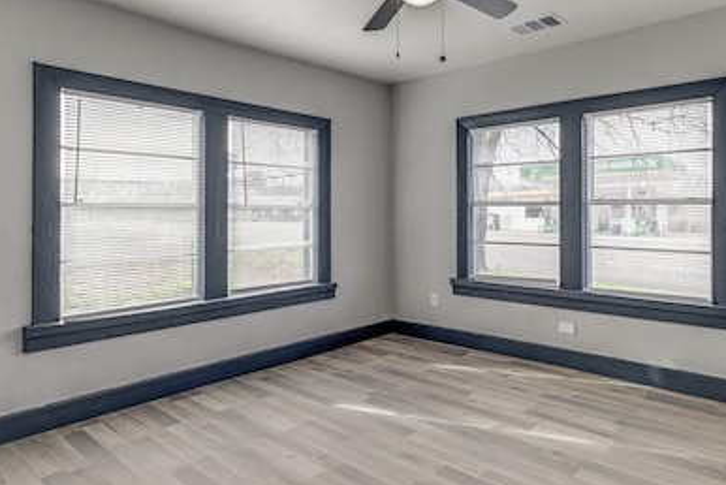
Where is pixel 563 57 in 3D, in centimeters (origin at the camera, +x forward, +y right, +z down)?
(407, 169, -155)

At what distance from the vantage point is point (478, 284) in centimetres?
471

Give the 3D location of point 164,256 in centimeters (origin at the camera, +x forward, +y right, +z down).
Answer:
(389, -145, 10)

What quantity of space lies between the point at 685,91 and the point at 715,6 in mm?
566

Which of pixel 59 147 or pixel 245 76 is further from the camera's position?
pixel 245 76

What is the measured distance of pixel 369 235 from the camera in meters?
5.30

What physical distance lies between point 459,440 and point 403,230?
2.78 metres

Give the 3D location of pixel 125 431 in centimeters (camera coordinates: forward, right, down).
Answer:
(323, -142, 114)

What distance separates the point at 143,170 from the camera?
12.3 feet

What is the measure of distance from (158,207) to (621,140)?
11.7 ft

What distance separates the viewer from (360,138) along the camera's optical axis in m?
5.16

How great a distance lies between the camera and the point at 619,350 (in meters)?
3.82

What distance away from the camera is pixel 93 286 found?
11.6ft

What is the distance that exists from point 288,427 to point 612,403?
2172 millimetres

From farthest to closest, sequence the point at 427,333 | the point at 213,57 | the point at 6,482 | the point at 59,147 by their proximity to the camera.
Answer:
the point at 427,333
the point at 213,57
the point at 59,147
the point at 6,482

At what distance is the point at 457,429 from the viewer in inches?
121

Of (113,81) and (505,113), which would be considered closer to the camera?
(113,81)

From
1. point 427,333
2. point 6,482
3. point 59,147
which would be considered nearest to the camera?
point 6,482

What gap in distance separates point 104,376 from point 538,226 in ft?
11.6

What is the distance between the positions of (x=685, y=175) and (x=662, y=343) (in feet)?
4.08

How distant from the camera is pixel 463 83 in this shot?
480 cm

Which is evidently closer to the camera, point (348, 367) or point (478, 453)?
point (478, 453)

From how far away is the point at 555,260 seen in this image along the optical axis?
4.29 m
